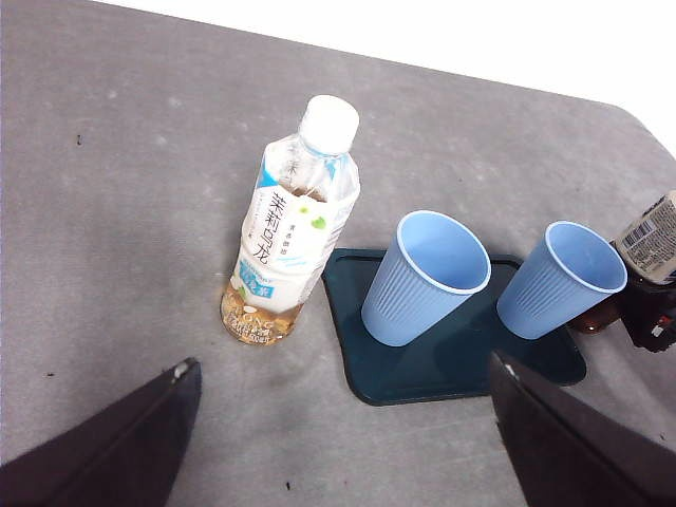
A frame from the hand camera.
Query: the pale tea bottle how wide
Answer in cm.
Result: 6.1 centimetres
